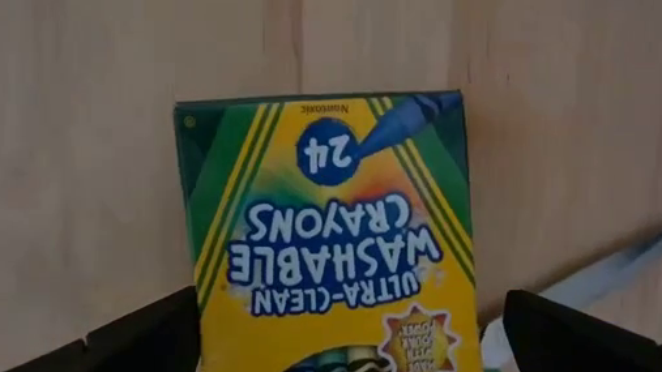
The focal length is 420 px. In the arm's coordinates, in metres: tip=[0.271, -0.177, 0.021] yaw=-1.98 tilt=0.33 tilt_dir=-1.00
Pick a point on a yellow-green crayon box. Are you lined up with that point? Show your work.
Yellow-green crayon box: pixel (341, 273)
Going straight down, the gripper lands at: (363, 311)
Offset right in the picture ≈ -0.005 m
Offset up in the picture ≈ 0.010 m
Picture right, in the arm's axes = (cos(yaw), sin(yaw)) = (cos(-1.98), sin(-1.98)) = (-0.398, -0.917)
Picture up, in the arm's axes = (-sin(yaw), cos(yaw)) = (0.917, -0.398)
Move = offset right × picture right + offset up × picture up = -0.005 × (-0.398, -0.917) + 0.010 × (0.917, -0.398) = (0.011, 0.001) m
New position = tip + move = (0.271, -0.177) + (0.011, 0.001) = (0.282, -0.176) m
Distance to move = √(0.011² + 0.001²) = 0.011 m
Lined up (within 0.02 m)? 0.011 < 0.02, so yes
